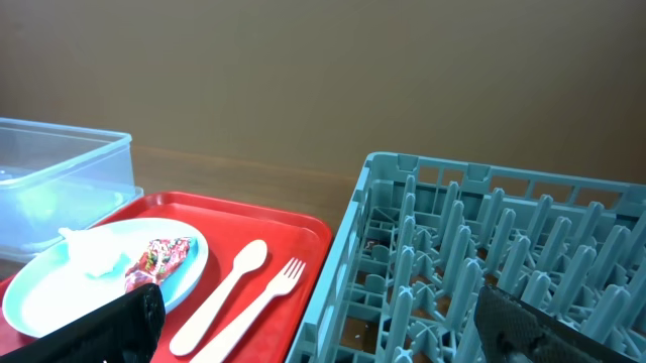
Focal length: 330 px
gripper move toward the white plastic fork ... 3.4 inches left, 6.8 inches down, 4.7 inches forward
